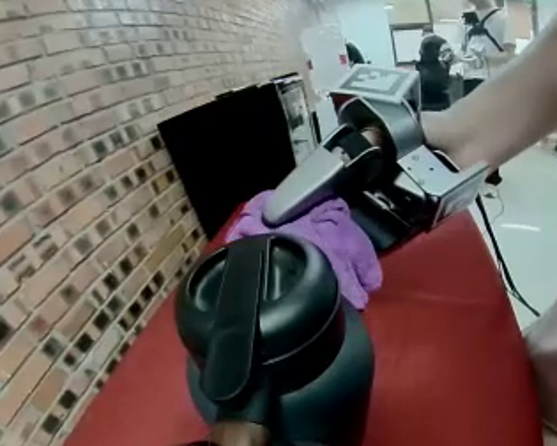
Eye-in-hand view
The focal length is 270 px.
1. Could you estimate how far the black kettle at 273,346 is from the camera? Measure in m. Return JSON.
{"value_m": 0.101}
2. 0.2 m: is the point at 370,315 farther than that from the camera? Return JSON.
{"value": true}
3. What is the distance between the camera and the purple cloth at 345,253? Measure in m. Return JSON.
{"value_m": 0.204}
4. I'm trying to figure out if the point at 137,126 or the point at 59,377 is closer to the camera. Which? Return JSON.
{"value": "point at 59,377"}
